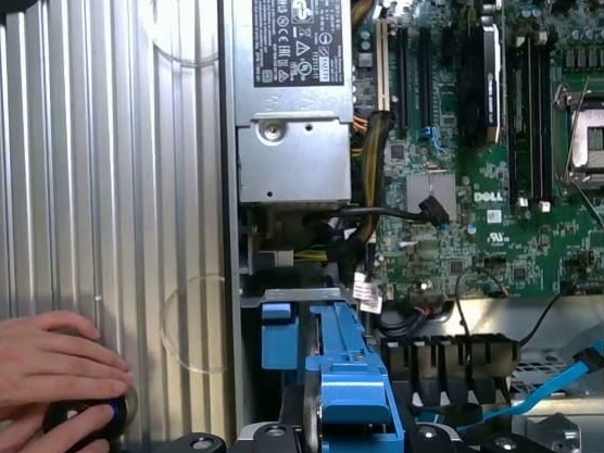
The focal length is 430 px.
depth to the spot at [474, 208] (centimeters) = 38.9
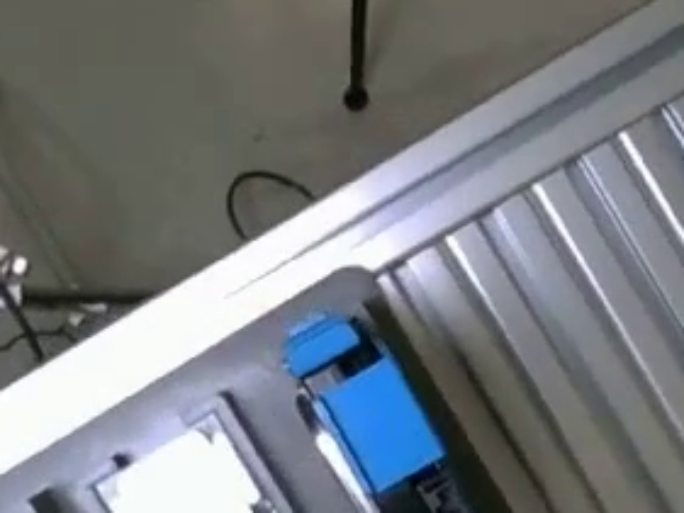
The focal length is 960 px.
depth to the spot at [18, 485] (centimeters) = 36.2
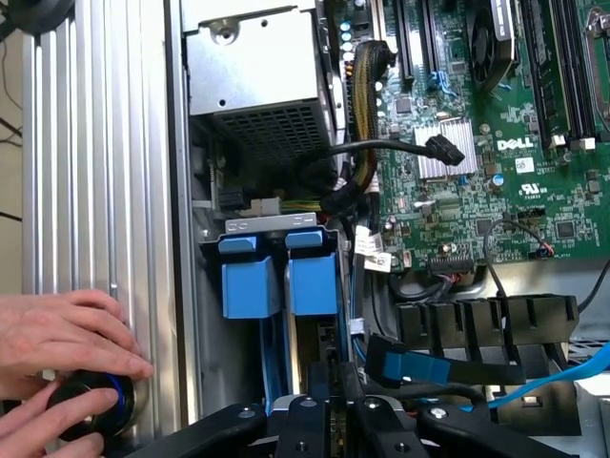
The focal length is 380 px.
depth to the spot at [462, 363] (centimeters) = 13.5
